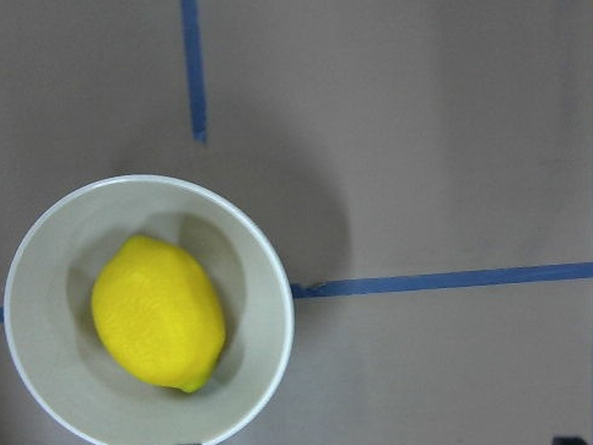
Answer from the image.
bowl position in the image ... x=44, y=311
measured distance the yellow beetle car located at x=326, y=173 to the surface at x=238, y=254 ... no yellow beetle car in view
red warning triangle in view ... false
